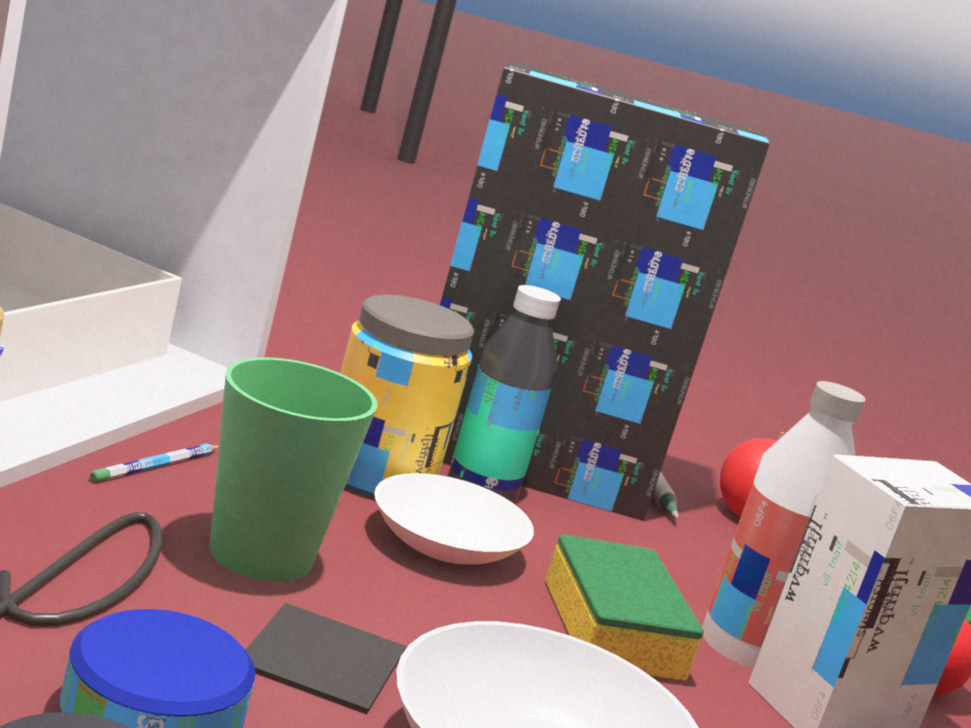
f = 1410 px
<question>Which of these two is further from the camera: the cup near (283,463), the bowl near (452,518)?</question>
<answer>the bowl</answer>
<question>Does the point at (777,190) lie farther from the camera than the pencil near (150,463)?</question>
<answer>yes</answer>
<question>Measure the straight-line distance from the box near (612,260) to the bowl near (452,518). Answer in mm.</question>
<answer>214 millimeters</answer>
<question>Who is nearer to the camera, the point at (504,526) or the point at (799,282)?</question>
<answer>the point at (504,526)</answer>
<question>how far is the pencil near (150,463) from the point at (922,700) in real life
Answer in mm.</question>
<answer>496 millimeters</answer>
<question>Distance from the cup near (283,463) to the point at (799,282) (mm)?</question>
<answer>1426 millimeters</answer>
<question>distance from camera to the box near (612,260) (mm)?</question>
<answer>994 millimeters</answer>
